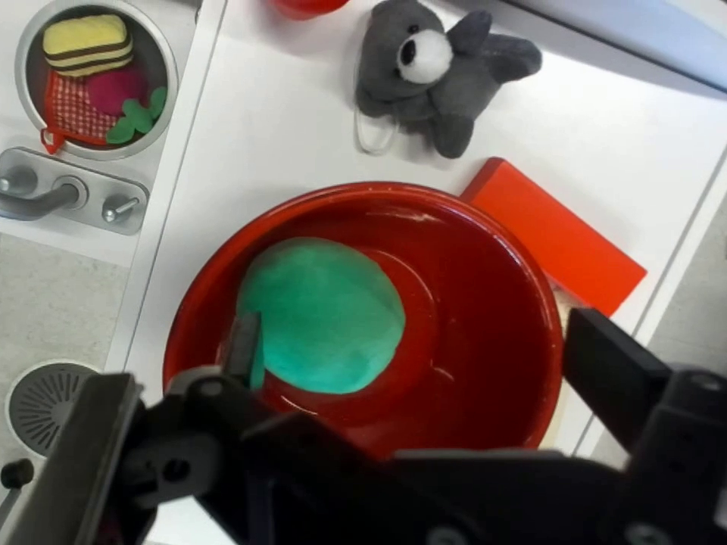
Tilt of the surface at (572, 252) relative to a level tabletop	3 deg
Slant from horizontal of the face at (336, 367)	16 deg
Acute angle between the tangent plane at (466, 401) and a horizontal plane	59 deg
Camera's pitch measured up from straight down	18 deg
